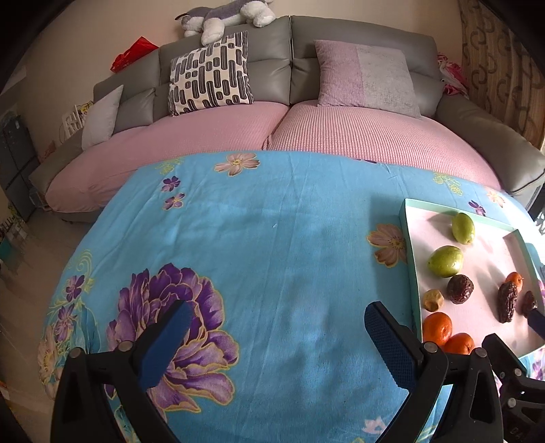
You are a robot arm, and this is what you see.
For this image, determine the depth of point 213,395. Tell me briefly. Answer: The depth of point 213,395 is 14.7 centimeters.
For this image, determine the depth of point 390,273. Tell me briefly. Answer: The depth of point 390,273 is 21.7 centimeters.
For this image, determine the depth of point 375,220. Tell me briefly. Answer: The depth of point 375,220 is 27.2 centimeters.
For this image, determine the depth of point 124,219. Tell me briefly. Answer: The depth of point 124,219 is 31.0 centimeters.
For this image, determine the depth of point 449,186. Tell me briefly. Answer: The depth of point 449,186 is 30.9 centimeters.
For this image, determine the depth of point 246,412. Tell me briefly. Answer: The depth of point 246,412 is 13.7 centimeters.
